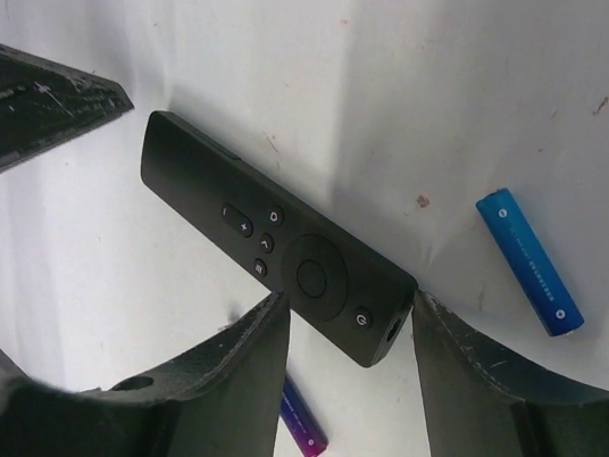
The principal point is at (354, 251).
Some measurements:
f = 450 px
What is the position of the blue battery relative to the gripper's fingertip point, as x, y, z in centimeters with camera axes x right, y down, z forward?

(5.5, -0.3, -3.0)

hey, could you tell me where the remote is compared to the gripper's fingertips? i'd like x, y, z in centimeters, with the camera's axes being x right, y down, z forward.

(0.0, -0.2, 0.5)

